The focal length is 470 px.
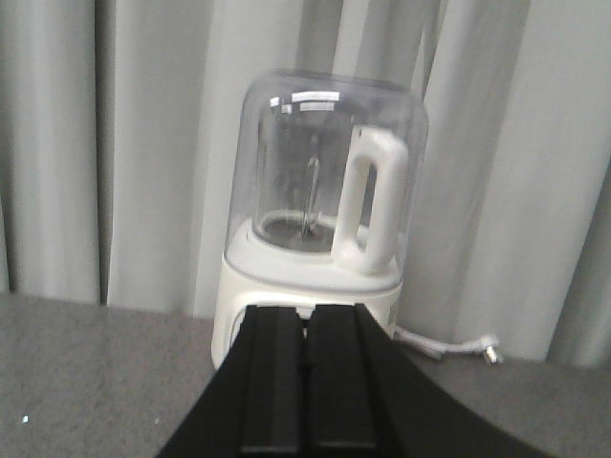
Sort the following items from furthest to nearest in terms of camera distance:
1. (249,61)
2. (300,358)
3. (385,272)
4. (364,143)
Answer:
(249,61) → (385,272) → (364,143) → (300,358)

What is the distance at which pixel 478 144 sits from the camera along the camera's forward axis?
2.002ft

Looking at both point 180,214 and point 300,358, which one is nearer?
point 300,358

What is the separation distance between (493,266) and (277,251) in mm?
330

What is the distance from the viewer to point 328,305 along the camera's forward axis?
0.359ft

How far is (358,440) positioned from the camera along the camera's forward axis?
73 millimetres

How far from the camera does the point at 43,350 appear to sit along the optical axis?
23.07 inches

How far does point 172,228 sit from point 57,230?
158mm

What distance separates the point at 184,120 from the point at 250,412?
0.580m

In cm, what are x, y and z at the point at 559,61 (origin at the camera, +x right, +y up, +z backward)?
(30.6, 20.2, -57.0)

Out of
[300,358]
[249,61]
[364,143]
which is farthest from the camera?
[249,61]

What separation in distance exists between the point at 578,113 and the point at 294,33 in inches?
14.13

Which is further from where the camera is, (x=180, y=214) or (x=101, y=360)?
(x=180, y=214)

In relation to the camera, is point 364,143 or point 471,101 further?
point 471,101

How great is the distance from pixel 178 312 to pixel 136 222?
0.148 meters

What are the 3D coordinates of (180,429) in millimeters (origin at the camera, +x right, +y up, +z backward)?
(-19, -30, -72)

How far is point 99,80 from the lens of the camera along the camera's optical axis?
600 mm

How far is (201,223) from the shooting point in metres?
0.657

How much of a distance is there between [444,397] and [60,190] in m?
0.658

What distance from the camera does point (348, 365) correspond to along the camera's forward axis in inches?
3.54

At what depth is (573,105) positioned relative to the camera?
1.902ft

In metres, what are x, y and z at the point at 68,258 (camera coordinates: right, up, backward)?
(-0.330, -0.041, -0.668)

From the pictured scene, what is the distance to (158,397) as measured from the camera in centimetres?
53.6
